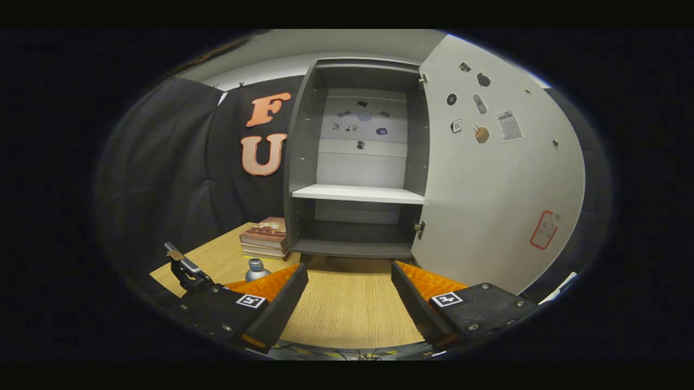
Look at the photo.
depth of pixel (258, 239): 0.576 m
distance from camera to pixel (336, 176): 0.788 m
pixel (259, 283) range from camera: 0.095 m
